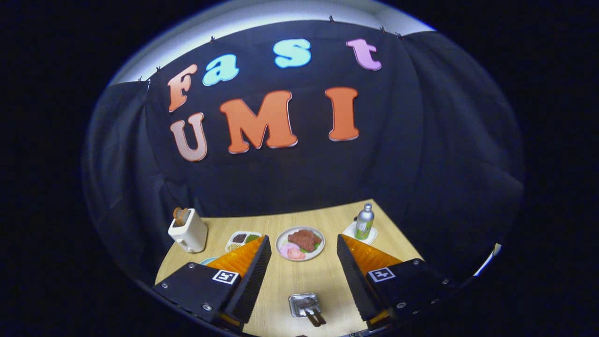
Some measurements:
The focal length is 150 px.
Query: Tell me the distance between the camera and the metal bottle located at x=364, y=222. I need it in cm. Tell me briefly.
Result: Maybe 47.7 cm.
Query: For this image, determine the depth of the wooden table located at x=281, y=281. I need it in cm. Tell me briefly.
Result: Roughly 39.0 cm from the viewpoint.
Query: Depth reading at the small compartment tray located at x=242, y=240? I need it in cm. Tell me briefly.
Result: Somewhere near 59.3 cm.
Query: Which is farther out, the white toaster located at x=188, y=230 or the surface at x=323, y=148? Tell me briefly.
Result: The surface at x=323, y=148 is farther.
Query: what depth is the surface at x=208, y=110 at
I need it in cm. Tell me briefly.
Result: 61.0 cm or so.
